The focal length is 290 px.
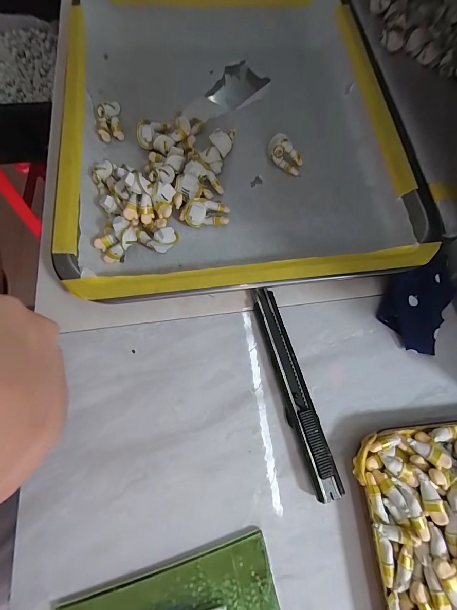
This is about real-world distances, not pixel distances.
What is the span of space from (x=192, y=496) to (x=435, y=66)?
392mm

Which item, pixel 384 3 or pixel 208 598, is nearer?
pixel 208 598

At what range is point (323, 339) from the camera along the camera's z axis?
0.19 meters

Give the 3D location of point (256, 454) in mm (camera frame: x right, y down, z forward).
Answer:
(16, 87, 167)

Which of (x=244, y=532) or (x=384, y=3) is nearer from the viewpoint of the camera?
(x=244, y=532)

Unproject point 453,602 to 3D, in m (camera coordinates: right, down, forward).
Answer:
(0.101, 0.134, 0.130)

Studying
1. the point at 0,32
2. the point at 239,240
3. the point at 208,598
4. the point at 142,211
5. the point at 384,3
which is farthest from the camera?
the point at 0,32

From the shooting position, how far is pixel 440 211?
203mm

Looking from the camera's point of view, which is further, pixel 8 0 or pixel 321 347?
pixel 8 0

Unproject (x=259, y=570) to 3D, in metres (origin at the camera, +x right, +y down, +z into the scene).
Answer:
(0.016, 0.135, 0.146)

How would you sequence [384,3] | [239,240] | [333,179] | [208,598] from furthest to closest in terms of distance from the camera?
[384,3], [333,179], [239,240], [208,598]

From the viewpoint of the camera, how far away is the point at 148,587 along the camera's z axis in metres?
0.14

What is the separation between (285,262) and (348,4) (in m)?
0.30

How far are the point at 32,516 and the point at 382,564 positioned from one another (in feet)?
0.60

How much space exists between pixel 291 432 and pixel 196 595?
91 millimetres

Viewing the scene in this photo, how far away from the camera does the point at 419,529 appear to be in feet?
0.47

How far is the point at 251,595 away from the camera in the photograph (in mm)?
142

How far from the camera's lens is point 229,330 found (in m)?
0.19

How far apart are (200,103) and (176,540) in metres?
0.32

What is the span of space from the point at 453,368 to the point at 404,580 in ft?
0.40

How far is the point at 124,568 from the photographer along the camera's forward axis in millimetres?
148

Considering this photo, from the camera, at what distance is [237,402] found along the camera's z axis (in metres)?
0.18

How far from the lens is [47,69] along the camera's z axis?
60.1cm
